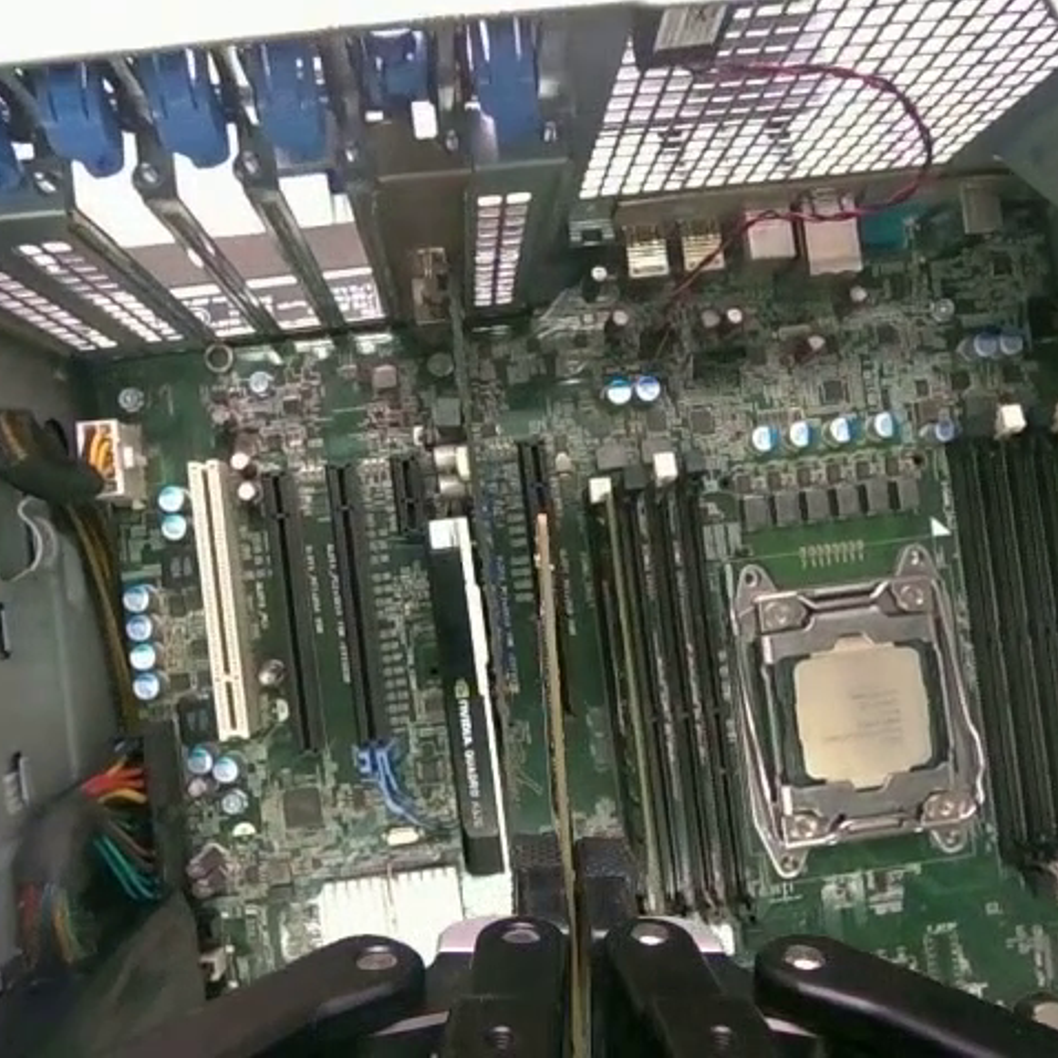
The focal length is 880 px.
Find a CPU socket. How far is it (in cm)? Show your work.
Position in the image: (859, 718)
Edges: (842, 584), (875, 837)
Apparent size = sqrt((875 - 842)^2 + (837 - 584)^2) = 255 px
Physical size: about 8.3 cm
Depth = focal length * physical size / apparent size = 880 * 8.3 / 255 = 28.6 cm
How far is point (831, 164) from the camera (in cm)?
24.9
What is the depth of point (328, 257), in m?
0.223
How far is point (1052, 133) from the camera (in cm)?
23.2
